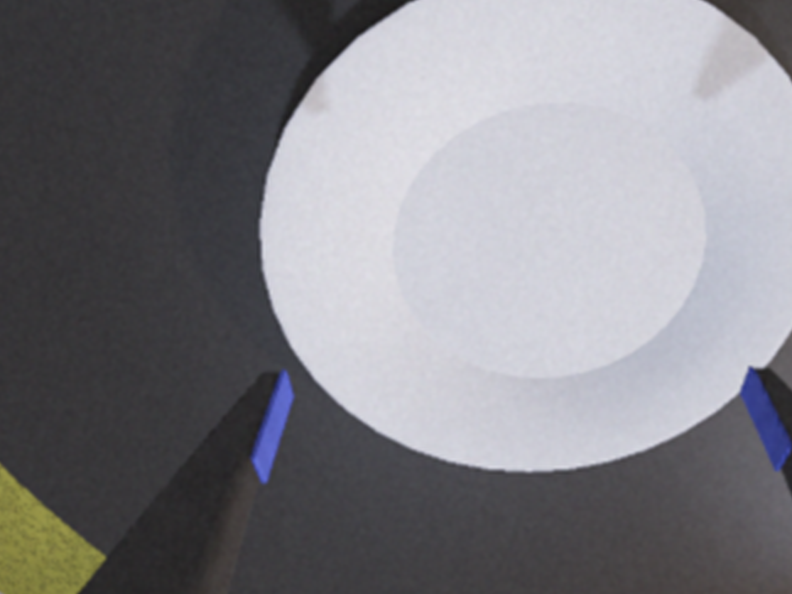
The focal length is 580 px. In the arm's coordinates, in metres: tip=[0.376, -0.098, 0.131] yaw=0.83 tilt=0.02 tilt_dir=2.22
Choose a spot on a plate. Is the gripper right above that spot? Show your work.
Plate: pixel (545, 217)
Spot straight below the gripper: (505, 211)
Error right in the picture ≈ 0.013 m
Error up in the picture ≈ -0.002 m
Picture right, in the arm's axes = (cos(yaw), sin(yaw)) = (cos(0.83), sin(0.83)) = (0.675, 0.738)
Picture up, in the arm's axes = (-sin(yaw), cos(yaw)) = (-0.738, 0.675)
Move = error right × picture right + error up × picture up = 0.013 × (0.675, 0.738) + (-0.002) × (-0.738, 0.675) = (0.010, 0.008) m
Goal = tip + move = (0.376, -0.098) + (0.010, 0.008) = (0.386, -0.090) m
Distance to move = √(0.010² + 0.008²) = 0.013 m
Lined up (within 0.02 m)? 0.013 < 0.02, so yes
